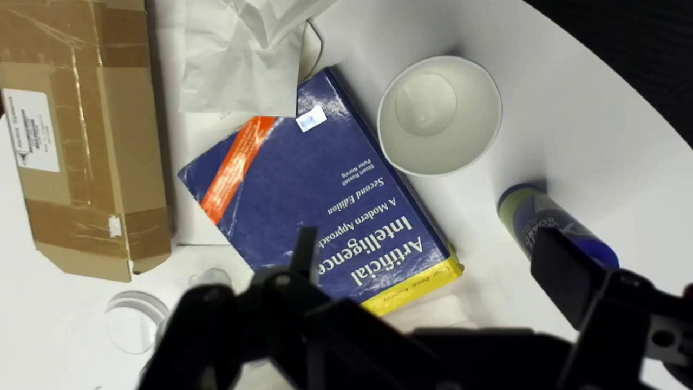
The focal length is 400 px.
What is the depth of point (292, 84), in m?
0.36
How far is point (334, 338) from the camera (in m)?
0.09
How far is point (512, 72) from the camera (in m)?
0.38
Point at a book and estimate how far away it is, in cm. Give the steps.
Location: (303, 179)
Edges: (252, 118), (385, 314)
Apparent span = sqrt((385 - 252)**2 + (314 - 118)**2) = 237 px
Real span ~ 24.1 cm
Depth = focal length * real span / apparent span = 400 * 24.1 / 237 = 40.7 cm
